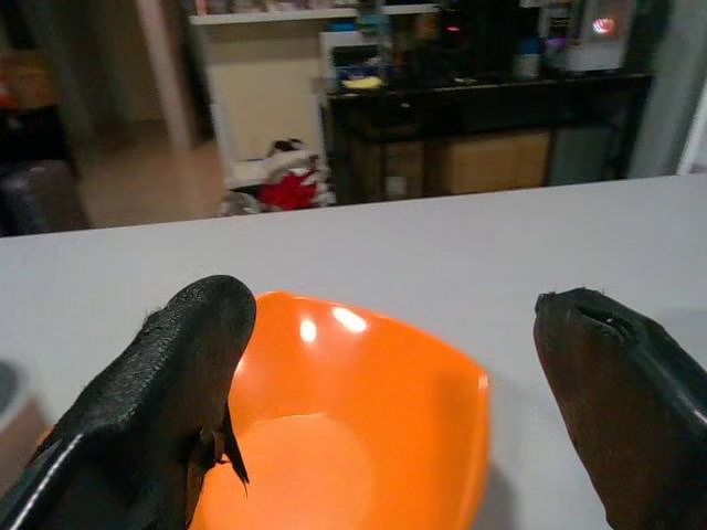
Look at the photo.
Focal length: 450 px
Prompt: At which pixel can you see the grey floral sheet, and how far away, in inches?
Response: I don't see a grey floral sheet.

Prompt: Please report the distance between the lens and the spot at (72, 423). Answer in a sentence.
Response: Seen from the camera, the spot at (72, 423) lies at a depth of 2.3 inches.

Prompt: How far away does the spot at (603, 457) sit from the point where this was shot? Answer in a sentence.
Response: The picture puts the spot at (603, 457) at a depth of 3.1 inches.

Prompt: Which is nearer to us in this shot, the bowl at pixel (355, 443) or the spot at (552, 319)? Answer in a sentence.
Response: In this photo, of the bowl at pixel (355, 443) and the spot at (552, 319), the one closer to the camera is the spot at (552, 319).

